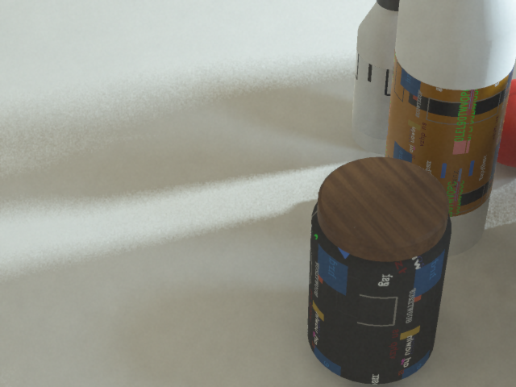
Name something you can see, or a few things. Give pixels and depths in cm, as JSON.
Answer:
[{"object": "jar", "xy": [377, 268], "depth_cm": 65.8}]

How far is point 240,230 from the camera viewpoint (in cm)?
83.6

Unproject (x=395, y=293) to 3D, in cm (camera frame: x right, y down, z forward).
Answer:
(7.9, 5.8, 67.0)

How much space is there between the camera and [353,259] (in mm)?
662

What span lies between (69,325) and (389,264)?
236mm

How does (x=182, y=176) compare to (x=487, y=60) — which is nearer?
(x=487, y=60)

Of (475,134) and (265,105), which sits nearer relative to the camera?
(475,134)

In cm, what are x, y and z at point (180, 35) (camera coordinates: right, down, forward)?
(-6.8, -13.7, 100.8)

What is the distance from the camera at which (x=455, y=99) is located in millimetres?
717

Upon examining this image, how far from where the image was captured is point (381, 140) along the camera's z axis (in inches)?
34.85

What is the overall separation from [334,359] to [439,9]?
0.739 ft

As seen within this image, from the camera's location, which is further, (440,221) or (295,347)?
(295,347)

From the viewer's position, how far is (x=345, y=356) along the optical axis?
717 millimetres

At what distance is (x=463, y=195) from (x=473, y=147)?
0.043 m

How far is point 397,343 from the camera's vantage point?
2.307ft

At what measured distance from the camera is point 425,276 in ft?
2.198

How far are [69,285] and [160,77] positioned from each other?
23.6 cm

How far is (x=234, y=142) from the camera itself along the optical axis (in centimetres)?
90.6
